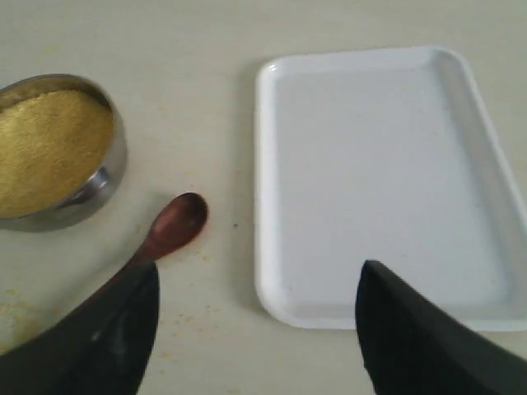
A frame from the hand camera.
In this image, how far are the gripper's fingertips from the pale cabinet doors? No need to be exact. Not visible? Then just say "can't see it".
can't see it
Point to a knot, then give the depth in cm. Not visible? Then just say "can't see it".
can't see it
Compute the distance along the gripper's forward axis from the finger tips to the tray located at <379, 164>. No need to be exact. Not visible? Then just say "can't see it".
around 22 cm
